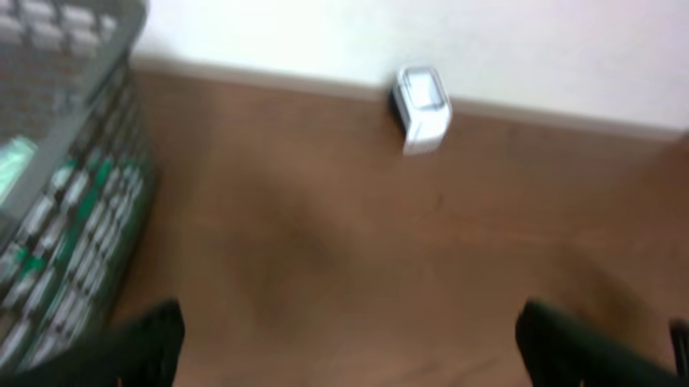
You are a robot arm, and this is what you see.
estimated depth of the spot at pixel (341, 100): 28 inches.
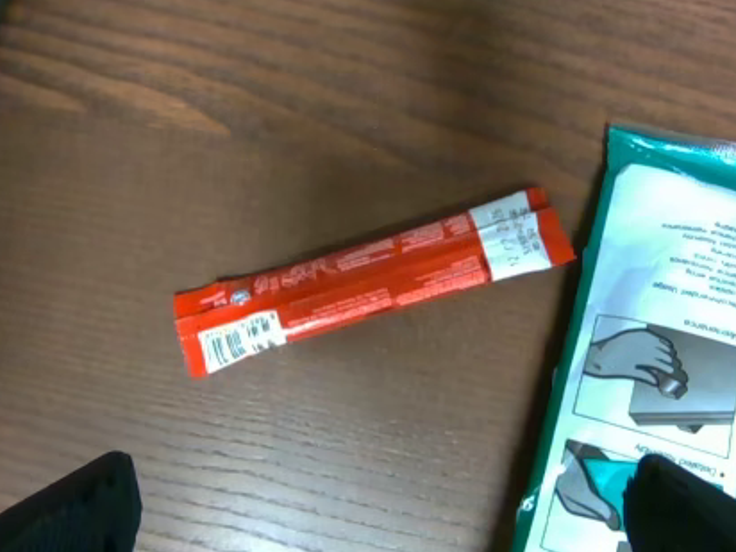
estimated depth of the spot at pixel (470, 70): 10 inches.
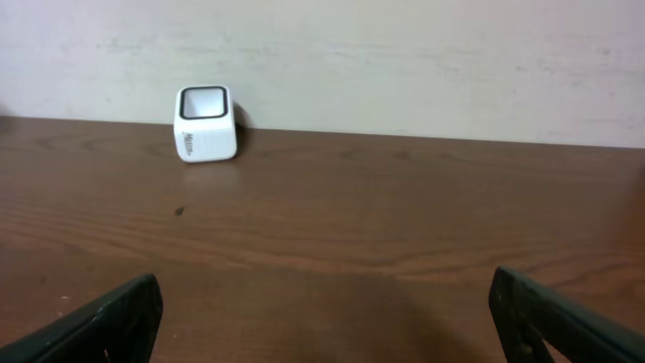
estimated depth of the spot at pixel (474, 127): 22 inches.
